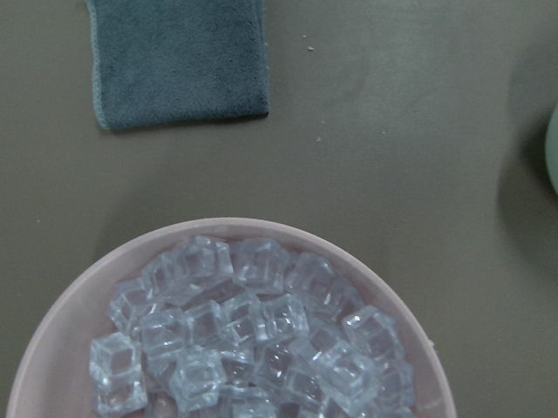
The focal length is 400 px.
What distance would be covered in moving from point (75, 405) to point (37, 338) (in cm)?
5.3

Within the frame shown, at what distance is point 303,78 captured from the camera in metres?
0.293

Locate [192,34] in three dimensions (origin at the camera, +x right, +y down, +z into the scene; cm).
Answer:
(-6.3, -12.5, 29.0)

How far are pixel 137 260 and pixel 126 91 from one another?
0.142 meters

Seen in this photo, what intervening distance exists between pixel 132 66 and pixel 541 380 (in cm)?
35.3

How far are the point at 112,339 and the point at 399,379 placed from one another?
15.1cm

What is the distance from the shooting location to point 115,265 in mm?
190

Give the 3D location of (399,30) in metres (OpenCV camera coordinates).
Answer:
(0.088, -0.130, 0.295)

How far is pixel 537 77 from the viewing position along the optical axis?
287 millimetres

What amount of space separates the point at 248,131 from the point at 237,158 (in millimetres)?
21

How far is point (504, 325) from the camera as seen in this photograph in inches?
10.65

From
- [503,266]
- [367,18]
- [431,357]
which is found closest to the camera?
[431,357]

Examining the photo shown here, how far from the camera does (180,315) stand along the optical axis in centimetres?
21.5

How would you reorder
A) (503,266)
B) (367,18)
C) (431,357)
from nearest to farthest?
(431,357) → (503,266) → (367,18)

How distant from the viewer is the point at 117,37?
0.960ft

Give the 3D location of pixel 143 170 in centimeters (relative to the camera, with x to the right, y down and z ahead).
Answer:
(-9.9, -2.7, 29.1)

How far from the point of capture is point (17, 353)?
281 millimetres

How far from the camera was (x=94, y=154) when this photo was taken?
0.964 ft

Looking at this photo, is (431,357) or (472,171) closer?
(431,357)

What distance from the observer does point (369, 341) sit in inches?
8.00

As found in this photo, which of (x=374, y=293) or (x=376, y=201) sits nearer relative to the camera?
(x=374, y=293)

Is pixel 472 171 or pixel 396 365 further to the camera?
pixel 472 171

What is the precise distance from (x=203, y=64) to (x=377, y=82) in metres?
0.125
